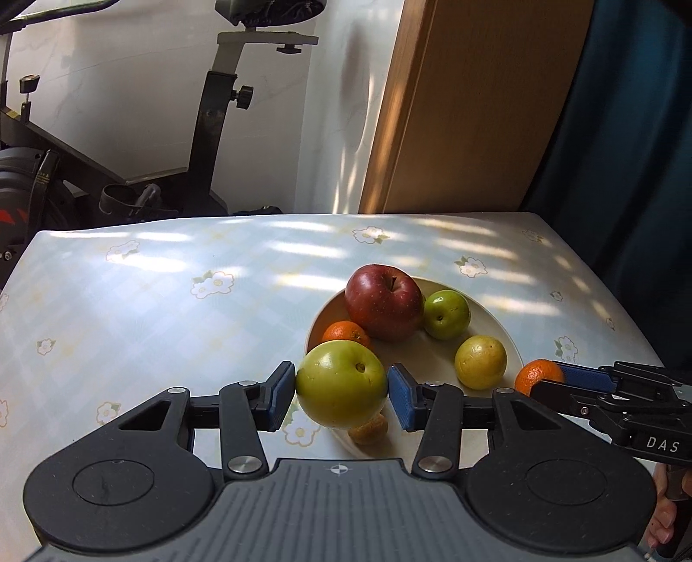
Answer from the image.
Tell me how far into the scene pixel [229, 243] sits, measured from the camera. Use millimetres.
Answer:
356 millimetres.
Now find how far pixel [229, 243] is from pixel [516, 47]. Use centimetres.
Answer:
48.3 centimetres.
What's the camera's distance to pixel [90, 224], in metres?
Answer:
0.631 metres.
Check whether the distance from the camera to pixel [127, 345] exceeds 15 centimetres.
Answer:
Yes.
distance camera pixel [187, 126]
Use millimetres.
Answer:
793 millimetres.
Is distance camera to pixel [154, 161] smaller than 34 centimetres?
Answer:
No.
